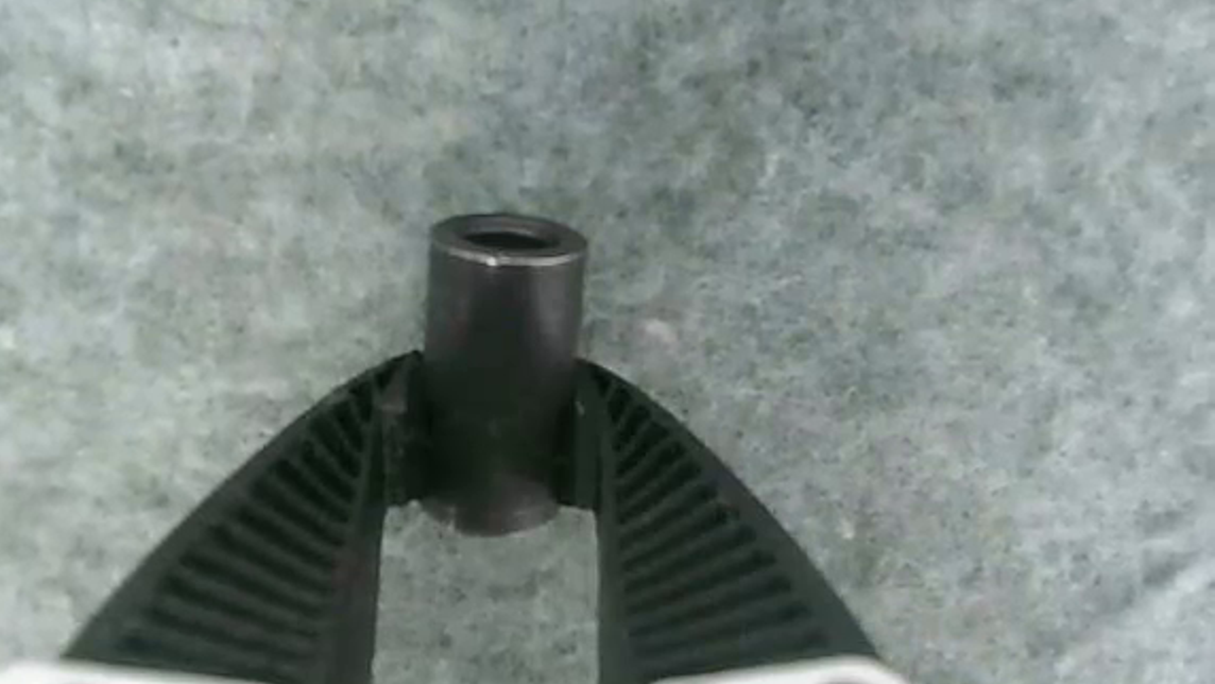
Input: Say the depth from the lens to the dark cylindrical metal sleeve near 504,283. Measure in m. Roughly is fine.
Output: 0.11 meters from the camera.
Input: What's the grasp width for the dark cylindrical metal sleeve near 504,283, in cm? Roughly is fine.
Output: My estimate is 2 centimeters.
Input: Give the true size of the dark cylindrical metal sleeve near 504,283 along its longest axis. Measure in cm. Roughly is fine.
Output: Around 4 centimeters long.
